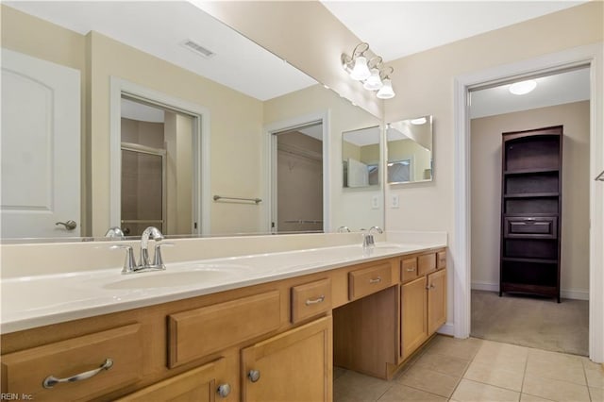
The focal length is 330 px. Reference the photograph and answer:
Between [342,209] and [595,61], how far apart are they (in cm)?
194

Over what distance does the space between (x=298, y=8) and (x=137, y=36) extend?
3.83 feet

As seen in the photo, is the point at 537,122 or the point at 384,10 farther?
the point at 537,122

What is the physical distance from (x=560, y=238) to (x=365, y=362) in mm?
3211

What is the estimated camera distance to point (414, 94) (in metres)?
2.87

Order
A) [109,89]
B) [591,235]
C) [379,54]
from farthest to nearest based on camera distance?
[379,54] → [591,235] → [109,89]

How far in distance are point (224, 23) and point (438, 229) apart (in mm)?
2168

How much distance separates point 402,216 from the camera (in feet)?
9.48

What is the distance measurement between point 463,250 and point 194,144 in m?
2.19

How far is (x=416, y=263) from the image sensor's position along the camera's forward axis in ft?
6.89

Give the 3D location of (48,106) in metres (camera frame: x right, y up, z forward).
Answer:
(-0.80, 0.30, 1.04)

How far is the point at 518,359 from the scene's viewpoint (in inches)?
86.9

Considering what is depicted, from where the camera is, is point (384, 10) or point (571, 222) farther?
point (571, 222)

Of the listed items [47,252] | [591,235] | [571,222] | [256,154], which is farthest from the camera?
[571,222]

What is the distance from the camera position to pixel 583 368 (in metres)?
2.05

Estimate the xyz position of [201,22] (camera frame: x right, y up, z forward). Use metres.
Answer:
(-0.45, 0.81, 1.49)

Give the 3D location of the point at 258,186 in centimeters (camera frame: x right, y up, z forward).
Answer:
(-24, 8, 179)

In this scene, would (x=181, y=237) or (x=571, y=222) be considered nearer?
(x=181, y=237)

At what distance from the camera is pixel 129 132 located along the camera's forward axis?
48.8 inches

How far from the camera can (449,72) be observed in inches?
107

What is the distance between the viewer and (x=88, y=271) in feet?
3.51

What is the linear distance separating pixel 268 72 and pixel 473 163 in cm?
364

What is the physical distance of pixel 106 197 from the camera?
1.18 m
